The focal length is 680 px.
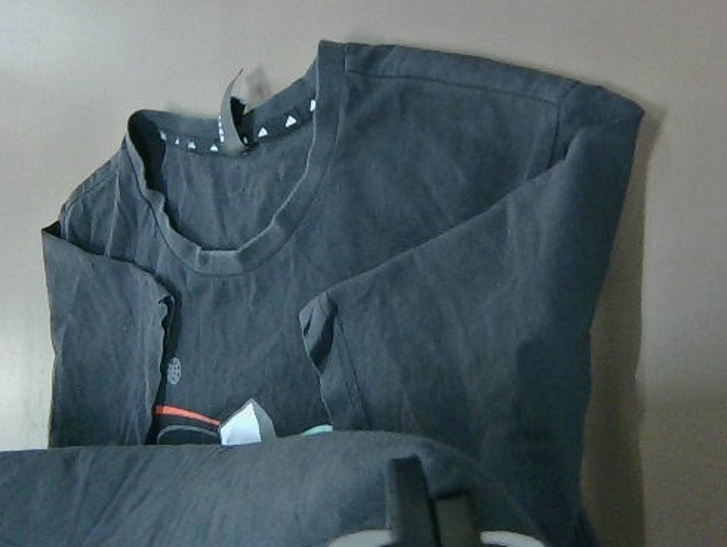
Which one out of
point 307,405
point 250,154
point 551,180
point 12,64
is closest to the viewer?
point 551,180

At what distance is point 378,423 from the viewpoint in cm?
34.5

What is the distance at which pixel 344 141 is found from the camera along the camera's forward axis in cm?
37.3

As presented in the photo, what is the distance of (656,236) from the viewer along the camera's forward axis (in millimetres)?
260

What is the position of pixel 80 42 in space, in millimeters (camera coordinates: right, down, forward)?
(-260, -212, 625)

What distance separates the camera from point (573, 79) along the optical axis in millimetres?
290

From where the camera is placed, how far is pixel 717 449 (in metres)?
0.239

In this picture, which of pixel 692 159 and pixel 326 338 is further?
pixel 326 338

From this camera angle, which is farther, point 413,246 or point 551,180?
point 413,246

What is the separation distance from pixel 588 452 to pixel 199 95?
0.355 meters

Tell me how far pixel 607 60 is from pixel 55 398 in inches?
19.64

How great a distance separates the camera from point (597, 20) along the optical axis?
0.284 metres

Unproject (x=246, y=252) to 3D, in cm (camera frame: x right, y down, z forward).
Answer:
(-7.1, -1.3, 41.8)

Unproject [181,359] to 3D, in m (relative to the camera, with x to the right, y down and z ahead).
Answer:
(-0.123, 0.058, 0.465)

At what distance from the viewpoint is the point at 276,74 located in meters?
0.429

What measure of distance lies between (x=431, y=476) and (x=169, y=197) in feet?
1.279

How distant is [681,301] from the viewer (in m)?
0.251

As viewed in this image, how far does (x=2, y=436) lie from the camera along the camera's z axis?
0.656 m

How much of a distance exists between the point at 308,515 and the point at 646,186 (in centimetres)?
17.8

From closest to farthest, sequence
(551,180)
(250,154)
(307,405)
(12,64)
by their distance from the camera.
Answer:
(551,180) < (307,405) < (250,154) < (12,64)

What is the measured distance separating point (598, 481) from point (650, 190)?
0.115 m

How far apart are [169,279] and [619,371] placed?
1.045ft
